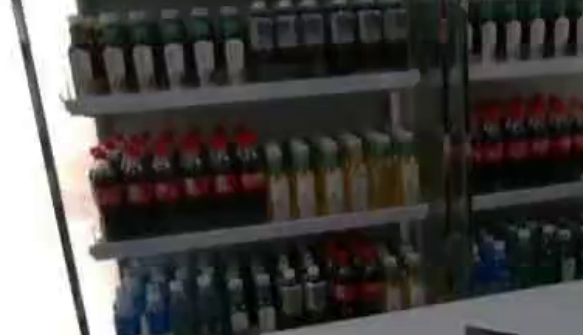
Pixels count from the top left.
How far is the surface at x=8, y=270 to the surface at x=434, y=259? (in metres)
1.547 metres
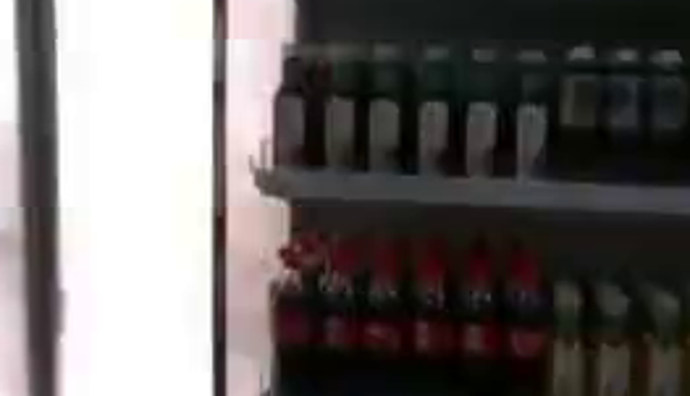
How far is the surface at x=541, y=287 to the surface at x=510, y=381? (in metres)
0.155 metres
